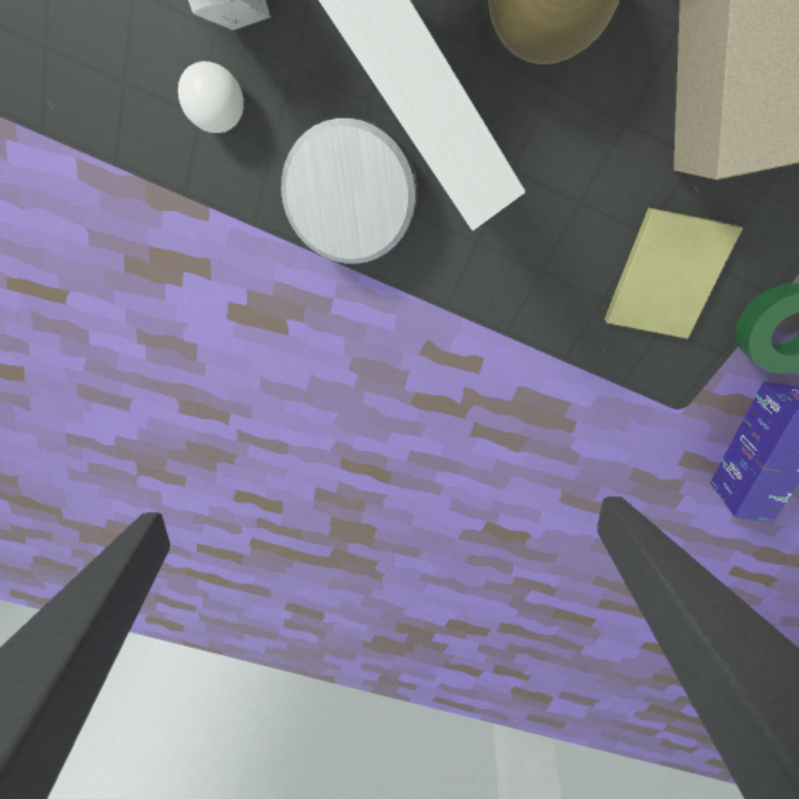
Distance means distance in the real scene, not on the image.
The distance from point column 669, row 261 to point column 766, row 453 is 161 mm.
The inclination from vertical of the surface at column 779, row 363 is 89 deg.
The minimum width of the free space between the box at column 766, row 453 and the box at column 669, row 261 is 77 mm.
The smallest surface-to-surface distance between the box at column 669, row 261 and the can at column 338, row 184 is 151 mm.
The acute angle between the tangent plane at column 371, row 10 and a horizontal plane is 0 deg.
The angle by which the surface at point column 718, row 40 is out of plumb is 0 deg.
